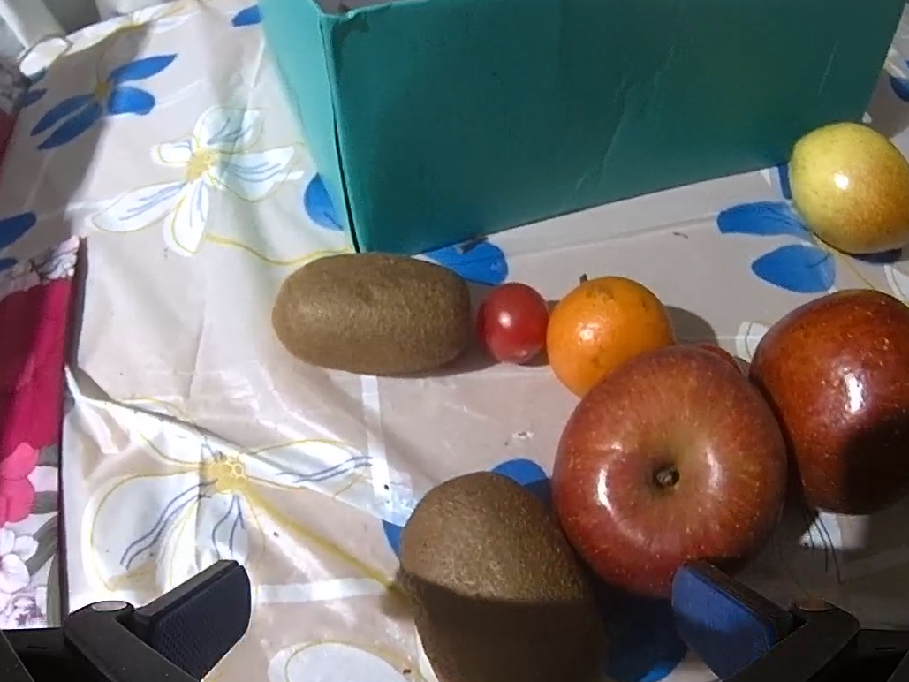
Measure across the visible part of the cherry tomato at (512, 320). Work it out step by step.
Physical size ≈ 2.7 cm
Edges: (508, 362), (516, 283)
Apparent size = √((516 - 508)² + (362 - 283)²) = 79 px
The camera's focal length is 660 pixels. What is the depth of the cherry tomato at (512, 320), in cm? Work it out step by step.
Distance from the camera = focal length × physical size / apparent size = 660 × 2.7 / 79 = 22.6 cm
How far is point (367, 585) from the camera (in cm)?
19.1
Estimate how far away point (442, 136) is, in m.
0.214
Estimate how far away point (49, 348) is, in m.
0.234
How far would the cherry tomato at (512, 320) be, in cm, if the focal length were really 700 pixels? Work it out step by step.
Distance from the camera = focal length × physical size / apparent size = 700 × 2.7 / 79 = 23.9 cm
